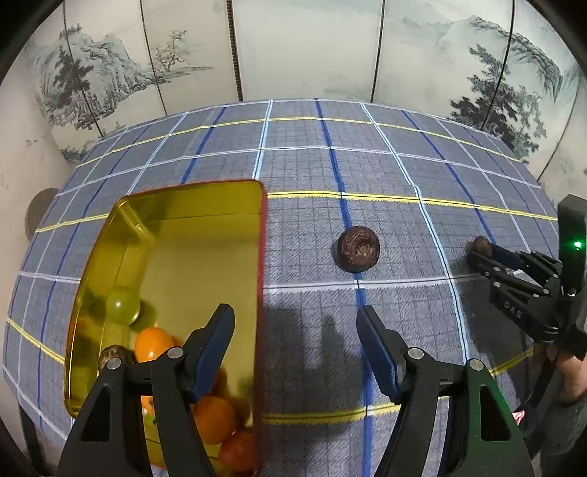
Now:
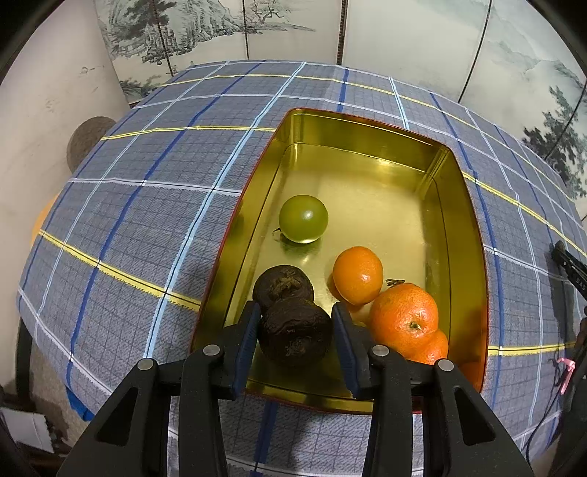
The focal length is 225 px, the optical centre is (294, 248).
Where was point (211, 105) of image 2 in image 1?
[99, 190]
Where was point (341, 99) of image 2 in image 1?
[199, 151]
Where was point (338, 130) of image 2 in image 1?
[159, 204]
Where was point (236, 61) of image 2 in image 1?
[133, 127]
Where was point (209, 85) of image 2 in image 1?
[105, 164]
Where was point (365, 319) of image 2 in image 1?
hidden
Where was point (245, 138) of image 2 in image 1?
hidden
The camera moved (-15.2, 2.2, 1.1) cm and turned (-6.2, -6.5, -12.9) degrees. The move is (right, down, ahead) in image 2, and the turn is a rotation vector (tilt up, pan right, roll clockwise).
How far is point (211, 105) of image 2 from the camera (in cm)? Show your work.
Same point in image 1: (99, 190)
Lens distortion: too large to triangulate
Estimated depth ≈ 29.6 cm
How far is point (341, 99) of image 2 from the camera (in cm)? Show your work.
Same point in image 1: (199, 151)
Lens distortion: too large to triangulate
Estimated depth ≈ 30.1 cm
